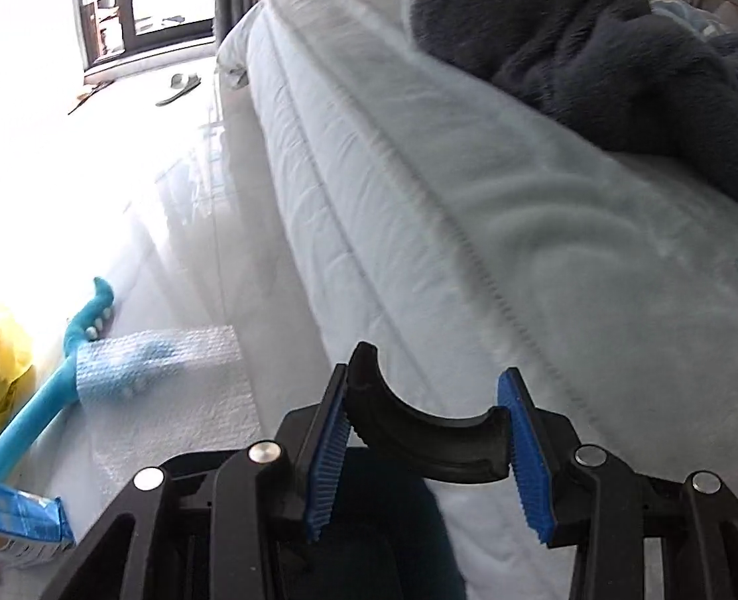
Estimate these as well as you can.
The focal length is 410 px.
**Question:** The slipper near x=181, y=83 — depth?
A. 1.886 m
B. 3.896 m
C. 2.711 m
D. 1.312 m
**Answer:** D

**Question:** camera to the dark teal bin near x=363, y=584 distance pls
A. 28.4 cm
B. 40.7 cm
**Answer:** B

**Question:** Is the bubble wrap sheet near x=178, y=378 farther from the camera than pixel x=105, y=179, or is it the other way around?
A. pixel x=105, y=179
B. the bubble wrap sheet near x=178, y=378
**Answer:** A

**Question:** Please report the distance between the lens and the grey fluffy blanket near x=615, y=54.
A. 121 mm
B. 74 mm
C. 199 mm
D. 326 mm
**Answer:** C

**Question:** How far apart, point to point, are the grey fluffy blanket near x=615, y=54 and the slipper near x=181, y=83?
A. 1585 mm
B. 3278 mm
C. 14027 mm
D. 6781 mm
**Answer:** A

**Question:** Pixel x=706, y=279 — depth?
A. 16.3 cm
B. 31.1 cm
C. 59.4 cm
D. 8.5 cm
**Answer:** A

